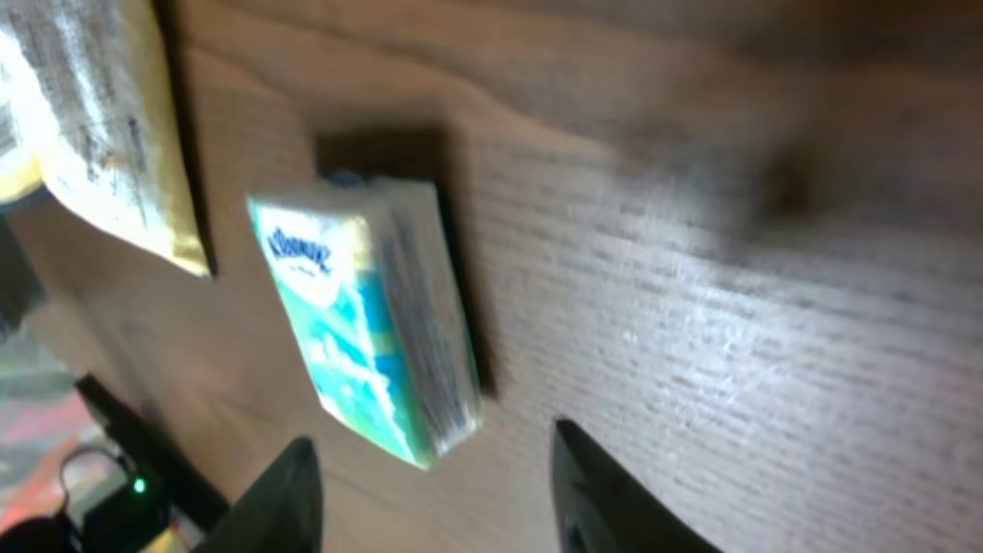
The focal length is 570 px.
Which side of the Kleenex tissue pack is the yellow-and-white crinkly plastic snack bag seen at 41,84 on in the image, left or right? left
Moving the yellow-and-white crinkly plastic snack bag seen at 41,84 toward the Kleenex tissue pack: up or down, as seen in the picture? down
